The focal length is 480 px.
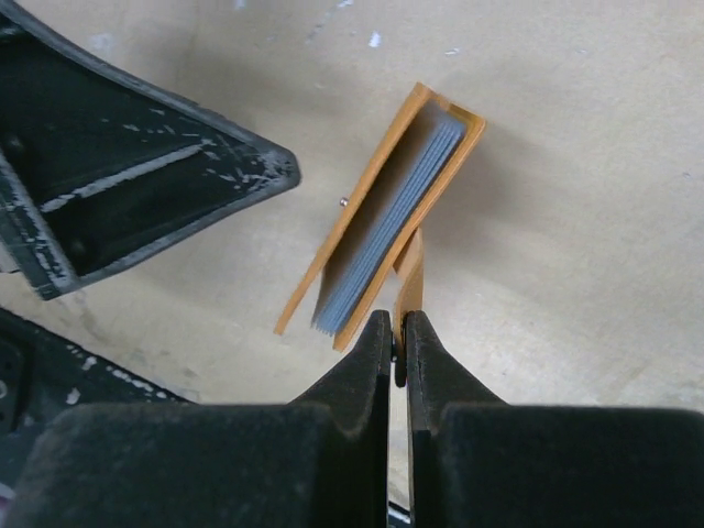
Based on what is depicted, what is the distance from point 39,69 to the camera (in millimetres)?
133

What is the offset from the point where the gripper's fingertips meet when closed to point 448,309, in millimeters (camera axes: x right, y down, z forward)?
(34, 6, 91)

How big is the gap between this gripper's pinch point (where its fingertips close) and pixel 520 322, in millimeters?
107

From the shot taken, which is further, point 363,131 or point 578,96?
point 363,131

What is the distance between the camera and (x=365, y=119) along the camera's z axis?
23.3cm

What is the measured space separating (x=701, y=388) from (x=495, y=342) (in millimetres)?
99

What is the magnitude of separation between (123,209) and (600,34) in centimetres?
19.6

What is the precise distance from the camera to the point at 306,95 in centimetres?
24.0

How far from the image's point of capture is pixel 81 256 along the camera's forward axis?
0.144 metres

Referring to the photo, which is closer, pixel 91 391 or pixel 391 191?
pixel 391 191

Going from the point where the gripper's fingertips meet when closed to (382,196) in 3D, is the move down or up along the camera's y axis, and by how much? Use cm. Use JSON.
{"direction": "up", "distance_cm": 4.2}

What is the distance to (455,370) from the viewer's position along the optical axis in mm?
95

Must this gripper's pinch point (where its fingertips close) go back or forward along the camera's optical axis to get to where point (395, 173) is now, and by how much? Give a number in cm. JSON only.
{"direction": "forward", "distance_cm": 2.0}

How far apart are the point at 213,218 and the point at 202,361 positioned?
15.9 centimetres

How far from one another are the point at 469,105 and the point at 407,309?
0.398 feet

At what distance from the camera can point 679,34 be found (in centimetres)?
18.3

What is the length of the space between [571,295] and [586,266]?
1.6 cm

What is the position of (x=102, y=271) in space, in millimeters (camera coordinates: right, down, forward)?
(-70, 2, 144)

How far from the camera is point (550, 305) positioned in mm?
223

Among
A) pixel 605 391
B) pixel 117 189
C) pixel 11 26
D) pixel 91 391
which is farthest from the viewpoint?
pixel 91 391

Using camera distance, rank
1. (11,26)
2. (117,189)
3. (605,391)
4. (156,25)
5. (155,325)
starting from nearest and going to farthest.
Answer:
1. (11,26)
2. (117,189)
3. (605,391)
4. (156,25)
5. (155,325)

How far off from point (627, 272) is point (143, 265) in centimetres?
26.3

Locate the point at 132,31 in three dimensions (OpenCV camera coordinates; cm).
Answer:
(-11.3, -12.1, 26.2)

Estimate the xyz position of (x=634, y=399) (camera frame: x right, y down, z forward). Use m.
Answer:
(0.139, 0.067, 0.219)

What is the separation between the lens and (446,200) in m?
0.229

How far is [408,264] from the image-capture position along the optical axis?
0.152m
